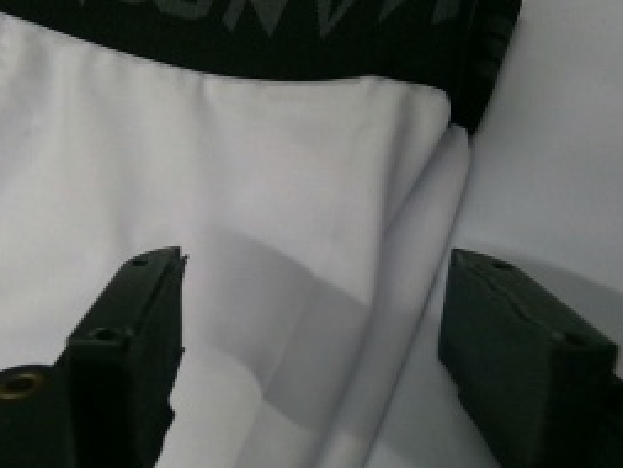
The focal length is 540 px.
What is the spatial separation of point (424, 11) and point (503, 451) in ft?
0.259

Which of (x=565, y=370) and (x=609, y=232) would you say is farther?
(x=609, y=232)

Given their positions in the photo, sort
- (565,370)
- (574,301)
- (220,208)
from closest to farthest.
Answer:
1. (565,370)
2. (574,301)
3. (220,208)

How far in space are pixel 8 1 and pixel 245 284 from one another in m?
0.101

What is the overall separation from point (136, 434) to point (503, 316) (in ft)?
0.167

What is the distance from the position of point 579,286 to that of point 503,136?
36 millimetres

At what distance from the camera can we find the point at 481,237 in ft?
0.376

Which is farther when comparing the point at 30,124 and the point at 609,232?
the point at 30,124

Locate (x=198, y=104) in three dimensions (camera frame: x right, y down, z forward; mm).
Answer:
(-27, -31, 127)

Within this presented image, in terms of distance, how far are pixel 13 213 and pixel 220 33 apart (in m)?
0.077

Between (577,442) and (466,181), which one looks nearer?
(577,442)

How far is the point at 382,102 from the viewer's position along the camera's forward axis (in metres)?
0.107

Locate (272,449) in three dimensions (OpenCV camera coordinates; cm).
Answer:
(-0.8, 4.5, 11.0)

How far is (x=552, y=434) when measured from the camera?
0.226 ft

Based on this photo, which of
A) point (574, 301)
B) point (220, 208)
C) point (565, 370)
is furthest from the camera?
point (220, 208)

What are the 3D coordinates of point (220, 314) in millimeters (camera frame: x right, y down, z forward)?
(-22, 19, 124)

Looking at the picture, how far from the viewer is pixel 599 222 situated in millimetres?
109

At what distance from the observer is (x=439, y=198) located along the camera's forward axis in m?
0.120

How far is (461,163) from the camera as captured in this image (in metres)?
0.121

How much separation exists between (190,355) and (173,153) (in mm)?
49

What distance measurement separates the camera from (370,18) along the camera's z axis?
0.110 meters

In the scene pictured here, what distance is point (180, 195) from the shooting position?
0.128m

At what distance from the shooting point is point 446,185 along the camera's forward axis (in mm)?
120
